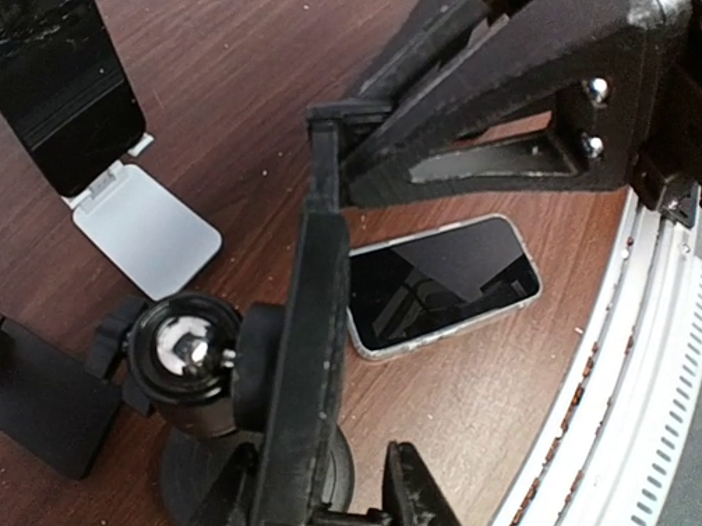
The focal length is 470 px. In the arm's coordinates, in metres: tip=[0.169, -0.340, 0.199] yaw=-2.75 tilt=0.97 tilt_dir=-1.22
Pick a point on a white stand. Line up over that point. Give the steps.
White stand: at (130, 216)
Going straight down, the gripper lands at: (322, 466)
Offset right in the image ≈ -0.131 m
Offset up in the image ≈ 0.169 m
Image right, in the arm's axes = (cos(yaw), sin(yaw)) = (cos(-2.75), sin(-2.75)) = (-0.924, -0.382)
Image up, in the arm's axes = (-sin(yaw), cos(yaw)) = (0.382, -0.924)
Move = offset right × image right + offset up × image up = -0.131 × (-0.924, -0.382) + 0.169 × (0.382, -0.924) = (0.186, -0.106) m
Target = tip + move = (0.169, -0.340) + (0.186, -0.106) = (0.355, -0.446) m
Length of the move = √(0.186² + (-0.106)²) = 0.214 m
Lined up already (within 0.02 m)? 0.214 ≥ 0.02, so no
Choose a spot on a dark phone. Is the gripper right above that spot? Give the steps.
Dark phone: at (24, 21)
Going straight down, the gripper lands at: (322, 466)
Offset right in the image ≈ -0.141 m
Offset up in the image ≈ 0.170 m
Image right, in the arm's axes = (cos(yaw), sin(yaw)) = (cos(-2.75), sin(-2.75)) = (-0.924, -0.382)
Image up, in the arm's axes = (-sin(yaw), cos(yaw)) = (0.382, -0.924)
Move = offset right × image right + offset up × image up = -0.141 × (-0.924, -0.382) + 0.170 × (0.382, -0.924) = (0.195, -0.103) m
Target = tip + move = (0.169, -0.340) + (0.195, -0.103) = (0.364, -0.443) m
Length of the move = √(0.195² + (-0.103)²) = 0.221 m
Lined up (within 0.02 m)? 0.221 ≥ 0.02, so no
